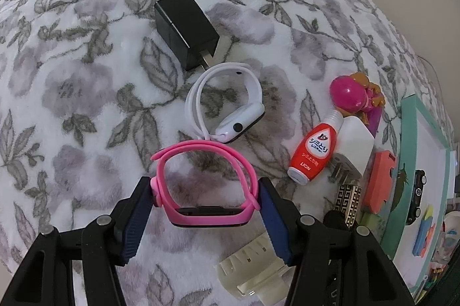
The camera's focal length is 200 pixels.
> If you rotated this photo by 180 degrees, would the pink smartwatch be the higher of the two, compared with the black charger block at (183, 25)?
yes
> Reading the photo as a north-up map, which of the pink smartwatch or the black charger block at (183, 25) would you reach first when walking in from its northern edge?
the black charger block
